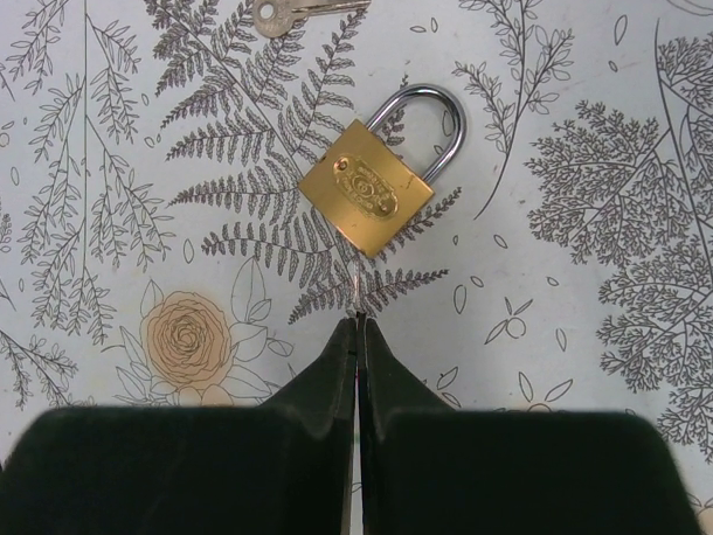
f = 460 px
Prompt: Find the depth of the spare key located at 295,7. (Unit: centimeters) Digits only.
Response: 16.5

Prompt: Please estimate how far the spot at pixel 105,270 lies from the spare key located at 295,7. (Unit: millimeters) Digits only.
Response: 128

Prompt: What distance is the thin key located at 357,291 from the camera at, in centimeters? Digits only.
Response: 16.6

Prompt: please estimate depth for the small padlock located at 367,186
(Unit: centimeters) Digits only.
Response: 15.1

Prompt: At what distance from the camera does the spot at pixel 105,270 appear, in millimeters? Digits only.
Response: 190

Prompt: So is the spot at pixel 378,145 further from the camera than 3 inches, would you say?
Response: yes

